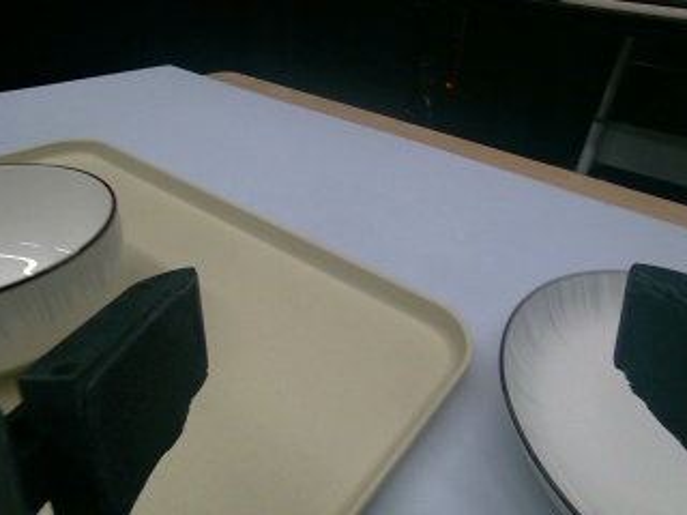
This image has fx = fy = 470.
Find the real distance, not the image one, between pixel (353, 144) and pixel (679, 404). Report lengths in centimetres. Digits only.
40.5
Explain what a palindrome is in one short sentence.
A palindrome is a word or phrase that reads the same forwards and backwards.
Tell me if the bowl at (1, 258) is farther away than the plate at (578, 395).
Yes.
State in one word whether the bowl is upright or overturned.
Upright
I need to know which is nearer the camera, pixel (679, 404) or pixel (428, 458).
pixel (679, 404)
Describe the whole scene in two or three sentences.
A pale yellow tray with a white, dark-rimmed bowl on it rests on a light-coloured tabletop, and a white plate with a dark rim lies to the right. Two dark gripper fingers reach in from the left and right sides. The background beyond the table is very dark, with a small red light visible.
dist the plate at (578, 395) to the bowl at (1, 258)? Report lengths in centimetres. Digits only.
29.6
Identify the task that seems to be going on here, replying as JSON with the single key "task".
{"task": "arranging dishes on or around a tray"}
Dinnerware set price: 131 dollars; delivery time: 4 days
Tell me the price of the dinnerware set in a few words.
131 dollars
